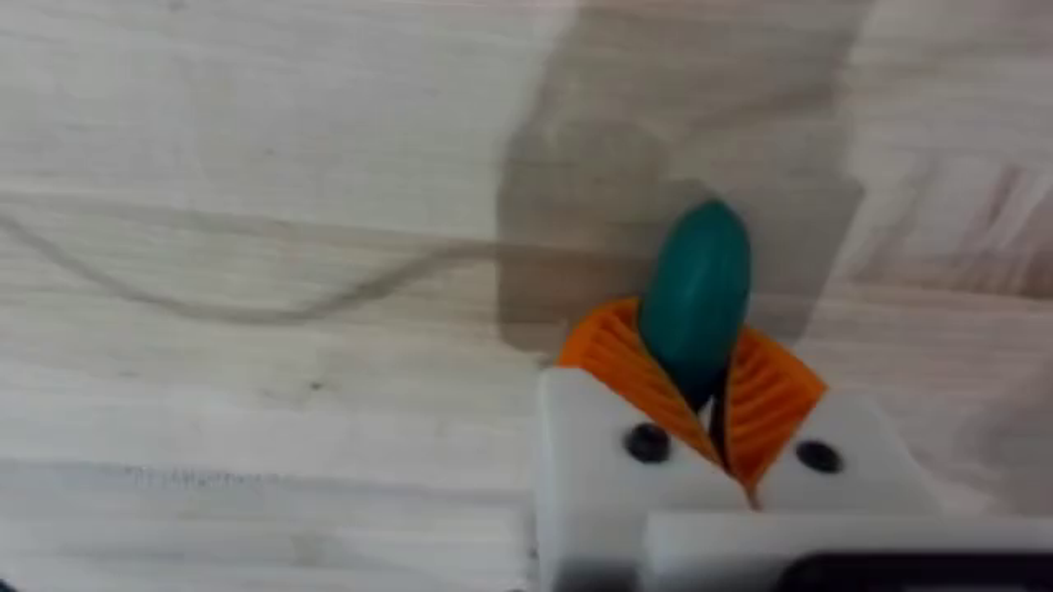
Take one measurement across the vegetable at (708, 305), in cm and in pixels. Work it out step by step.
Actual size ≈ 3.0 cm
Edges: (648, 285), (744, 317)
Size in pixels = sqrt((744 - 648)^2 + (317 - 285)^2) = 101 px
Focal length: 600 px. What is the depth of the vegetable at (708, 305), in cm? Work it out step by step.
Distance = focal length * actual size / size in pixels = 600 * 3.0 / 101 = 17.8 cm
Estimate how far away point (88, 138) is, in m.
0.16
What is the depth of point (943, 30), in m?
0.14
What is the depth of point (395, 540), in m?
0.30
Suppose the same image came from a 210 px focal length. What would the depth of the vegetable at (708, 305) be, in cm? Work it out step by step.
Distance = focal length * actual size / size in pixels = 210 * 3.0 / 101 = 6.2 cm
